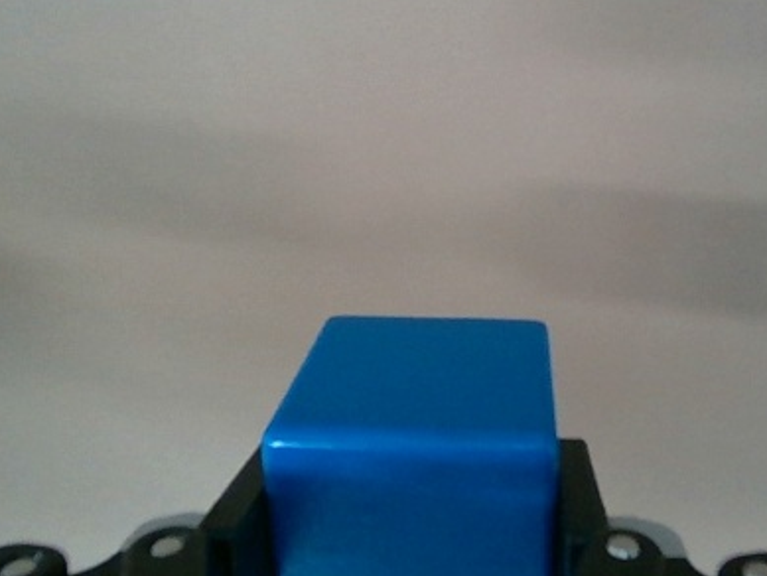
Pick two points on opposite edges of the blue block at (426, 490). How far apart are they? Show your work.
Real span ≈ 5.1 cm
Edge pixels: (264, 487), (554, 494)
Apparent span = sqrt((554 - 264)^2 + (494 - 487)^2) = 290 px
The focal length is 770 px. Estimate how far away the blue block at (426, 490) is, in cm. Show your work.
Distance = focal length * real span / apparent span = 770 * 5.1 / 290 = 13.5 cm
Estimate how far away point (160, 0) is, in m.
0.326
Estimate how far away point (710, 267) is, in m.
0.349
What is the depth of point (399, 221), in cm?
35.5
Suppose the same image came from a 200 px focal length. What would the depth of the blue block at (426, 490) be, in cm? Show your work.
Distance = focal length * real span / apparent span = 200 * 5.1 / 290 = 3.5 cm
